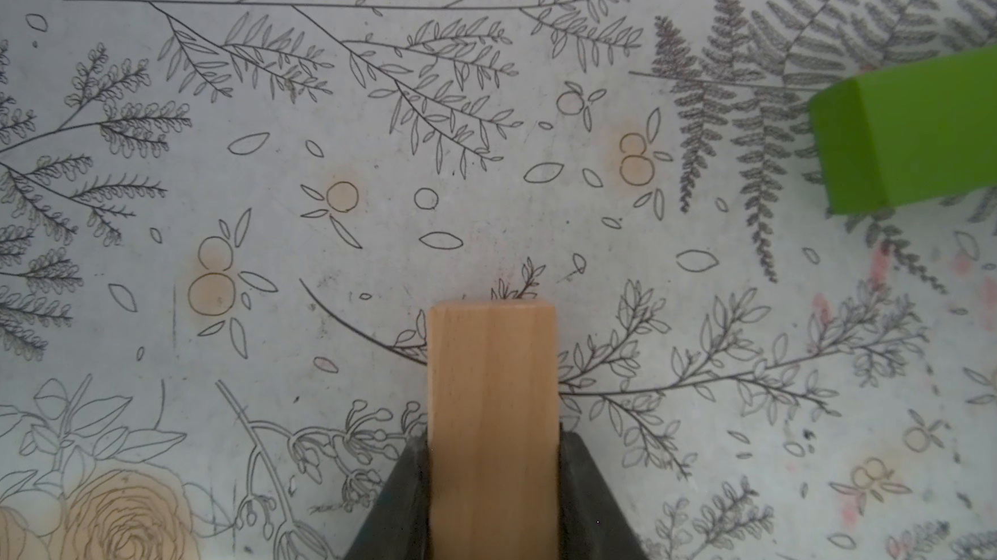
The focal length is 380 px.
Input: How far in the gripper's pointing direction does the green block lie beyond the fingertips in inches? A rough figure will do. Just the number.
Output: 1
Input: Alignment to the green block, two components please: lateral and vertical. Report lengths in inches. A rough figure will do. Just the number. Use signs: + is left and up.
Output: (-4, 3)
